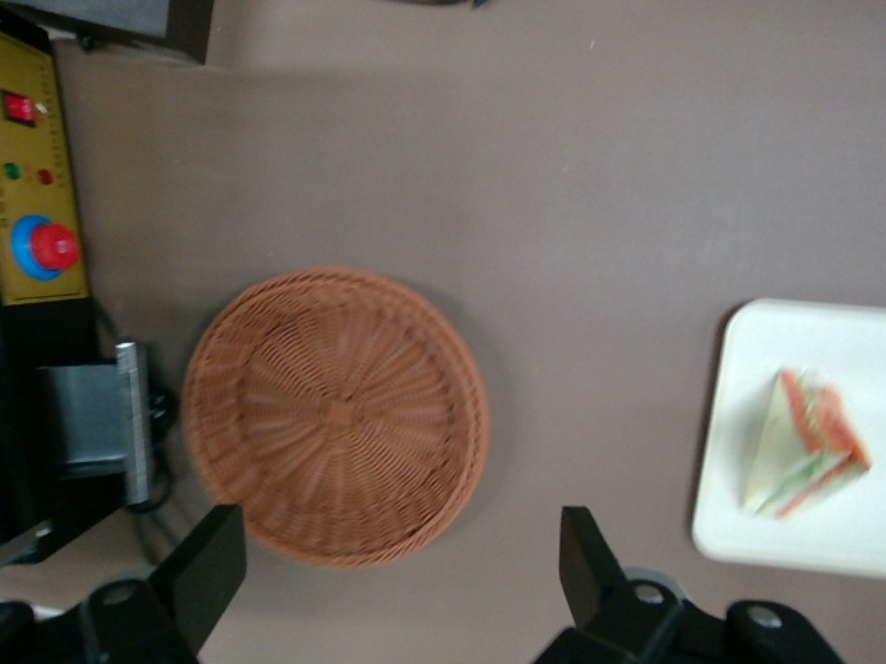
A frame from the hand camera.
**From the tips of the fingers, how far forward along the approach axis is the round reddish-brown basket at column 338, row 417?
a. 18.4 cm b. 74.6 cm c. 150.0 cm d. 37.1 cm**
d

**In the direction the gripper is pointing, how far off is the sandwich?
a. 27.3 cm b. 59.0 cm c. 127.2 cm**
a

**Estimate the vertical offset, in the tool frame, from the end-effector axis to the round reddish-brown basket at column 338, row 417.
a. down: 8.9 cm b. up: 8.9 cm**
a

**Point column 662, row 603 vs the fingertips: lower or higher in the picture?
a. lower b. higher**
a

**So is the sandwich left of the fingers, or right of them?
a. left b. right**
b

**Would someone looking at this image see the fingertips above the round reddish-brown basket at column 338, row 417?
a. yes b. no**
b

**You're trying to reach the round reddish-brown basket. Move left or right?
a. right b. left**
b

